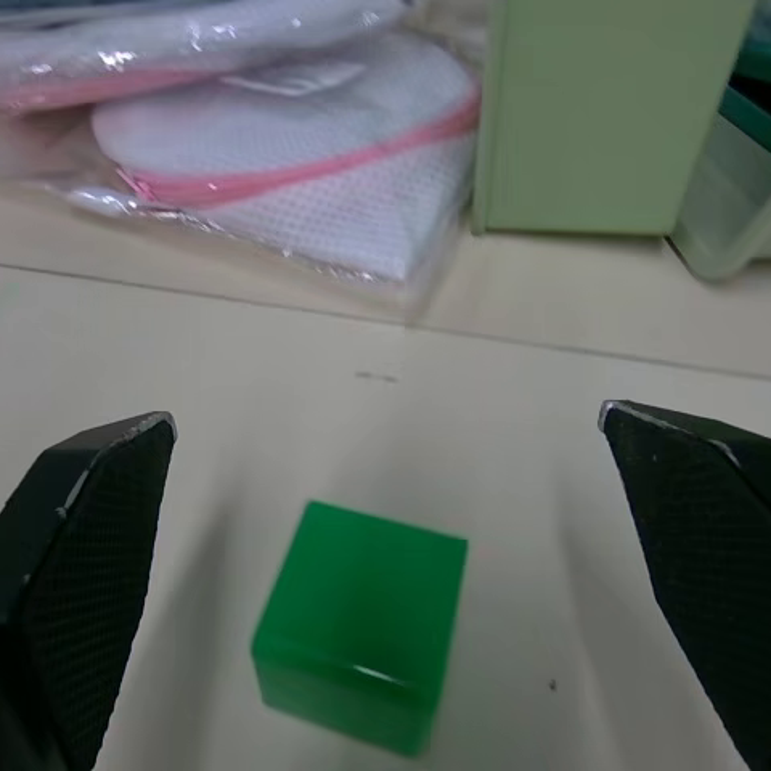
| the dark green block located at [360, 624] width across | 1.1 in |
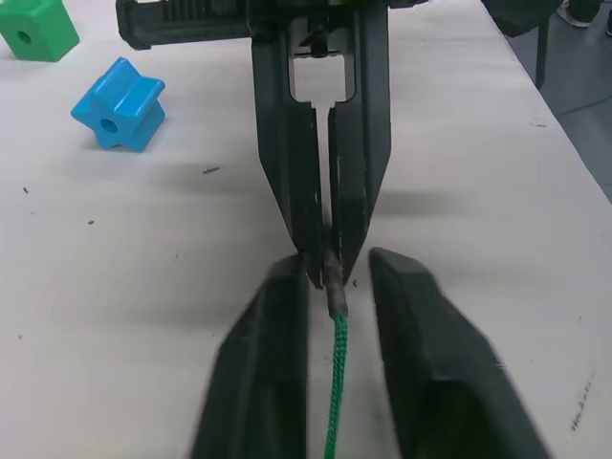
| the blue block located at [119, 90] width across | 1.3 in |
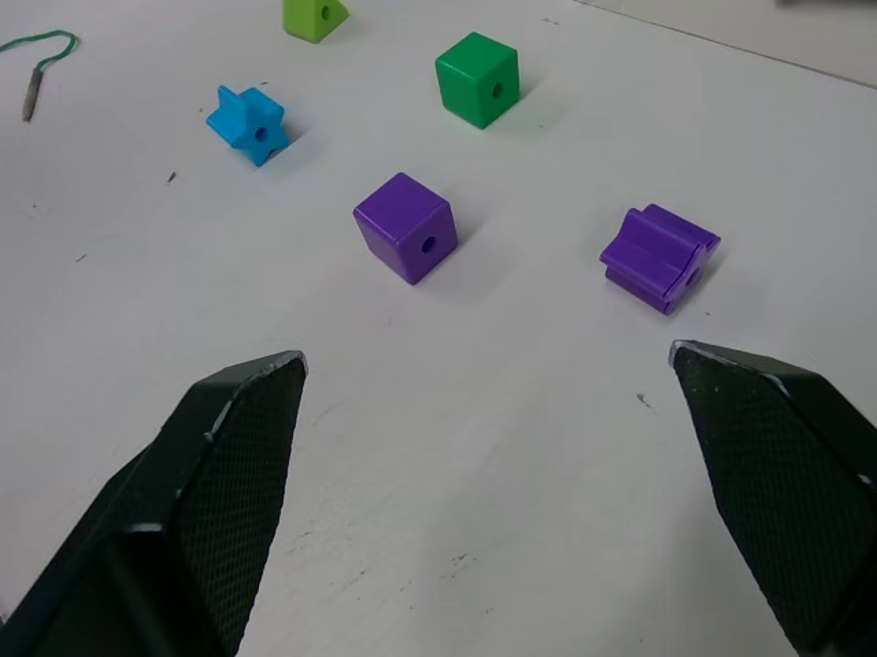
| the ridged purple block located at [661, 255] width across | 1.3 in |
